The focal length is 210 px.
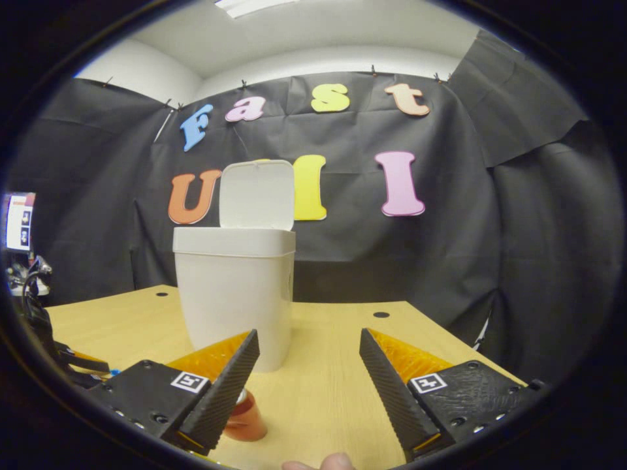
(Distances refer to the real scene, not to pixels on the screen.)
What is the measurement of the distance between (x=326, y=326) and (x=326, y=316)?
0.248 ft

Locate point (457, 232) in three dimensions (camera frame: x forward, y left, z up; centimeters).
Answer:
(65.6, -54.8, 1.6)

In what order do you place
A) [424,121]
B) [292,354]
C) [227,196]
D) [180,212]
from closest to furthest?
1. [292,354]
2. [227,196]
3. [424,121]
4. [180,212]

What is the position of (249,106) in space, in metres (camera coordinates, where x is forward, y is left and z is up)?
(0.912, 0.357, 0.822)

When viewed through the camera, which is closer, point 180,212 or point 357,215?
point 357,215

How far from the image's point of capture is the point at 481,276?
0.613 m

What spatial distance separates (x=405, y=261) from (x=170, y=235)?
108.5cm

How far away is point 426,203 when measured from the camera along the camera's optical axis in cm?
68.7

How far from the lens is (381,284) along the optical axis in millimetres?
734

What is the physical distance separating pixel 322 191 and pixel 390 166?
28.8 centimetres

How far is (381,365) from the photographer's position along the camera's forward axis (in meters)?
0.090

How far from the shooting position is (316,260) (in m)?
0.763

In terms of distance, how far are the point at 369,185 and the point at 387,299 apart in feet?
1.636

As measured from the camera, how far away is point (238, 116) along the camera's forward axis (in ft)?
3.000

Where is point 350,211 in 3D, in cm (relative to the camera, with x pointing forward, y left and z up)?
(75.5, -13.6, 9.8)

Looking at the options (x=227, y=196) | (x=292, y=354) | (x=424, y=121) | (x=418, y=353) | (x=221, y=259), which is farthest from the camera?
(x=424, y=121)

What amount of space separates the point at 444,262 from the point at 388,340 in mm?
712

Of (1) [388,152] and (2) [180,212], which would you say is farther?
(2) [180,212]

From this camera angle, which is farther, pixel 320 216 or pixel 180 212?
pixel 180 212

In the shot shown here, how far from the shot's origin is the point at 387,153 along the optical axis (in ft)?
2.399

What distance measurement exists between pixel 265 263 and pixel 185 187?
0.901 m

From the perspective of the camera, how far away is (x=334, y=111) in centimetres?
81.7

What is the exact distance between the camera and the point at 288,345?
396mm
